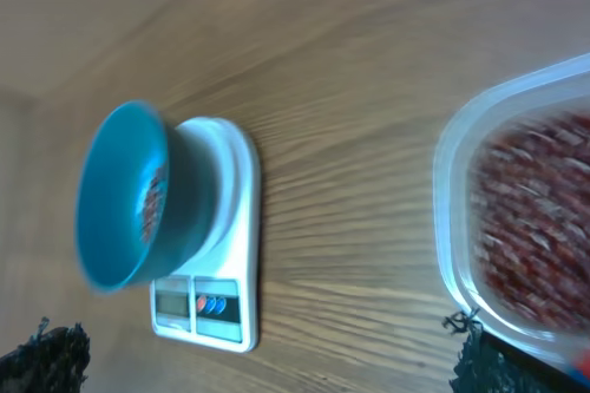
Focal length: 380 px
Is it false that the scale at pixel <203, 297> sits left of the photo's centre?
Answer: No
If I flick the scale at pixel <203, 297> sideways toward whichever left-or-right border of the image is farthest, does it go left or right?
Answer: Right
